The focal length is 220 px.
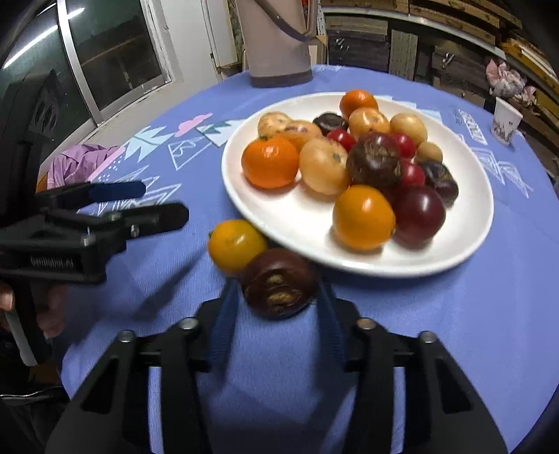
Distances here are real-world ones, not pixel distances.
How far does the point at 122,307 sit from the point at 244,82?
579 mm

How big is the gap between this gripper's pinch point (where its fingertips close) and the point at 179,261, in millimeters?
84

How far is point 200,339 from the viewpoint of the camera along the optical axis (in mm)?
72

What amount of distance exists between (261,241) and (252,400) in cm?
9.5

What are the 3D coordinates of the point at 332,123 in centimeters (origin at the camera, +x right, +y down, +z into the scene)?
(5.8, -11.2, 20.0)

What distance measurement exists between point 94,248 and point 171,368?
0.168 ft

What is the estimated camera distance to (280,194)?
174 mm

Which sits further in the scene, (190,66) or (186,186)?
(190,66)

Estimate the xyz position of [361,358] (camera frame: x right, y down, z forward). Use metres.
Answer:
(0.030, 0.046, 0.062)

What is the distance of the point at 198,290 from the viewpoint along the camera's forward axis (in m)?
0.140

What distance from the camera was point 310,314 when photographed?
0.121 meters

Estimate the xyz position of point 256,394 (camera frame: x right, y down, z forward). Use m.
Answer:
(-0.011, 0.092, 0.094)

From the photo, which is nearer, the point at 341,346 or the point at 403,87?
the point at 341,346

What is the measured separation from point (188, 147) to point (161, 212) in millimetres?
213

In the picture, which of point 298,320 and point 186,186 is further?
point 186,186

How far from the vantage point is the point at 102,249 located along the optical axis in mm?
62

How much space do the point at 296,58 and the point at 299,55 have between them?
0.014 m

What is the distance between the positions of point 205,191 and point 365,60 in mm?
1379

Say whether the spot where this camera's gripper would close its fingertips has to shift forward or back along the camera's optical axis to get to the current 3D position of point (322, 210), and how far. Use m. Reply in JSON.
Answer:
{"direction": "forward", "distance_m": 0.030}

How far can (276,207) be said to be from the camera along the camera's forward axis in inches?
6.48

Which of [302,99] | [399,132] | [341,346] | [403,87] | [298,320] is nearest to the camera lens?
[341,346]

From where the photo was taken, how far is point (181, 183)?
0.731ft

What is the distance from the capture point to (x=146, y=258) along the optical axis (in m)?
0.164

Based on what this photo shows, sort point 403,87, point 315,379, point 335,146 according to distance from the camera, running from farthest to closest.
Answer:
point 403,87, point 335,146, point 315,379

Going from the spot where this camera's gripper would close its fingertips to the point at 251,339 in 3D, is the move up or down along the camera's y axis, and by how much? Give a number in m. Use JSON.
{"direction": "down", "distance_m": 0.029}

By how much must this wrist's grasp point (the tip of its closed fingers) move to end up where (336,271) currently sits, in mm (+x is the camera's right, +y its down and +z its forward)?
(38, -10, 6)

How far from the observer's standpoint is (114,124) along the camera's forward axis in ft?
2.746
